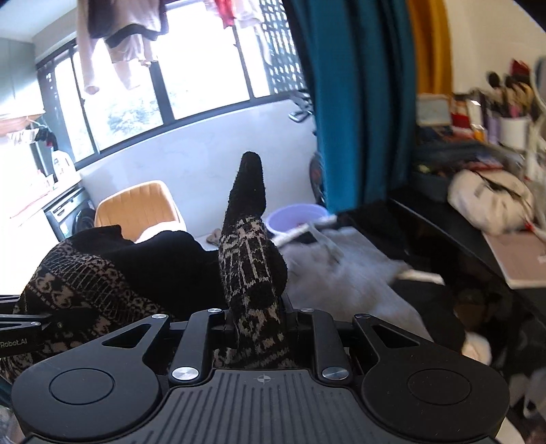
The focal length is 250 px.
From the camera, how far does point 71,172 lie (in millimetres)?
1945

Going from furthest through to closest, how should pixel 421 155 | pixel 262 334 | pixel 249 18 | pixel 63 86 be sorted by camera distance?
pixel 63 86
pixel 249 18
pixel 421 155
pixel 262 334

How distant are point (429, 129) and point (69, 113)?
9.139 ft

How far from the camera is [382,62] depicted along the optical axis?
0.496 meters

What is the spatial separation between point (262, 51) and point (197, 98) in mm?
725

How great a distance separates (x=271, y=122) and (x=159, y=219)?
4.653ft

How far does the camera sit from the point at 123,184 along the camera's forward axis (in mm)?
2091

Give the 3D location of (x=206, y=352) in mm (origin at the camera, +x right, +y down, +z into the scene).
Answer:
(-15, 32, 66)

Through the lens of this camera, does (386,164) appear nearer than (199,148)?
Yes

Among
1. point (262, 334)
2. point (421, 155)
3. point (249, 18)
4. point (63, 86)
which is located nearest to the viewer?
point (262, 334)

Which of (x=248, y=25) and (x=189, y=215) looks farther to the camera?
(x=189, y=215)

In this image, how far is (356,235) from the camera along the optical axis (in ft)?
2.101

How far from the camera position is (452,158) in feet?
1.815

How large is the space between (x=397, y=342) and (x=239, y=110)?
7.474 ft

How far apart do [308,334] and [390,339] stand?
0.029 metres

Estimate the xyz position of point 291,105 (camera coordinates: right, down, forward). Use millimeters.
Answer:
(277, -1143, 2030)

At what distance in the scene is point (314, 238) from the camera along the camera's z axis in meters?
0.684

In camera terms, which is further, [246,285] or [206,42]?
[206,42]

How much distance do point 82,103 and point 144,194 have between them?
1660mm

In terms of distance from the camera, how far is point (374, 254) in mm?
553

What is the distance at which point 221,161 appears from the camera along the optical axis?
85.56 inches

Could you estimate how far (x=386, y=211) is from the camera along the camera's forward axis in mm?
688

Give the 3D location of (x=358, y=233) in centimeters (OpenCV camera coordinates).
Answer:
(26.0, -0.9, 64.3)
